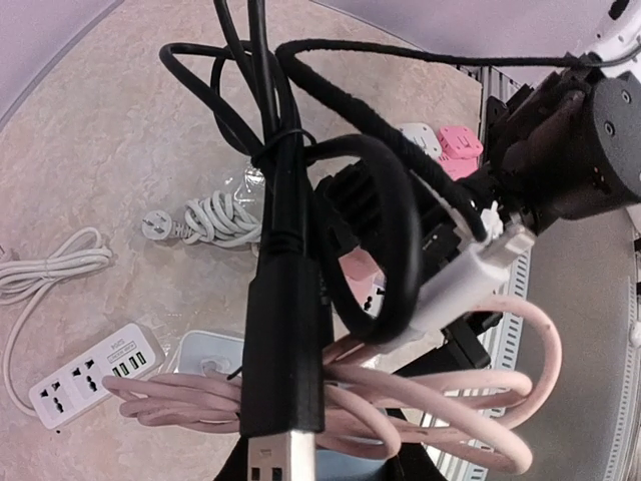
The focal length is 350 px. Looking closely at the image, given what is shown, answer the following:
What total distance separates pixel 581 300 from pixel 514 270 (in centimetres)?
18.3

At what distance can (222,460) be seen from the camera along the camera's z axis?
31.8 cm

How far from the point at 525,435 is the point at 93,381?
1.824 ft

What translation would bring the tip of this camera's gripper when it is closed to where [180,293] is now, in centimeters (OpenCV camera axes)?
(-15.6, 0.6, 27.1)

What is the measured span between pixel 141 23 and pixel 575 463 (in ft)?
3.463

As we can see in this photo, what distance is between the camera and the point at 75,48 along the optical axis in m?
0.431

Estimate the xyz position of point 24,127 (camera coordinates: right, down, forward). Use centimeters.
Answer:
(-43.4, -16.6, 37.1)

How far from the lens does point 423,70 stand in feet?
1.922

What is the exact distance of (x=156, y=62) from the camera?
45.5cm

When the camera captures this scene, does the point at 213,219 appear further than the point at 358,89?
No

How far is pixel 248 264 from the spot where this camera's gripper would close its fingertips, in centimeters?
31.3

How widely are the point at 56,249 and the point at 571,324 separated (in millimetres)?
764

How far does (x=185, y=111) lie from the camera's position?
439 mm

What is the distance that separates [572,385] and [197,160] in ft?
2.180

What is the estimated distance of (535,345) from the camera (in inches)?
17.85

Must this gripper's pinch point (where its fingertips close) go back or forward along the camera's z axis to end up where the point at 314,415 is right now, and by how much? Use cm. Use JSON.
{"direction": "back", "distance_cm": 2.8}

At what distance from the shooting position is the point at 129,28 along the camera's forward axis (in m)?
0.467

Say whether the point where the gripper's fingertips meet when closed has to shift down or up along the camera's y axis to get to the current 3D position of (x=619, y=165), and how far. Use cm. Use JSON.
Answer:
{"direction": "up", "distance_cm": 8.0}

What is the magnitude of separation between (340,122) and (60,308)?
441 mm

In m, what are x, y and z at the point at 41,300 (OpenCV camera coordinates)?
(-0.325, 0.068, 0.318)

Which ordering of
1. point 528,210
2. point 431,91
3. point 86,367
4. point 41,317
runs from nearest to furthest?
point 528,210
point 86,367
point 41,317
point 431,91

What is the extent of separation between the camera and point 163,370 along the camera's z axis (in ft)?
1.099

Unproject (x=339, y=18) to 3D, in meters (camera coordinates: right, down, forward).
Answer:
(0.033, -0.423, 0.583)

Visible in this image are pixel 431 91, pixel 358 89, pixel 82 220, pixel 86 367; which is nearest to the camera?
pixel 86 367

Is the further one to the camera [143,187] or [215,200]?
[143,187]

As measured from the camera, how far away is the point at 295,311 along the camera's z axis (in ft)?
0.259
